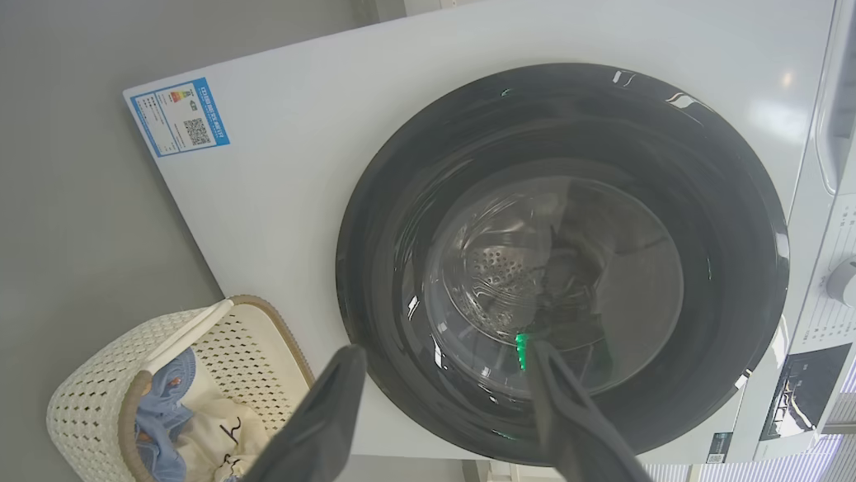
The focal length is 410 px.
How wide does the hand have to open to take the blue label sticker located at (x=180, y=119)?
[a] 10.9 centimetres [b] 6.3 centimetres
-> b
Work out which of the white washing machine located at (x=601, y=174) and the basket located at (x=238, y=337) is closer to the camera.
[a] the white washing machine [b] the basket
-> a
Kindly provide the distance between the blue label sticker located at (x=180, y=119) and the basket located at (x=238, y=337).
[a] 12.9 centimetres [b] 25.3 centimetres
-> b
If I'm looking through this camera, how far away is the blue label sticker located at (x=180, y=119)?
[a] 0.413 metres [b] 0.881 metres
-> a
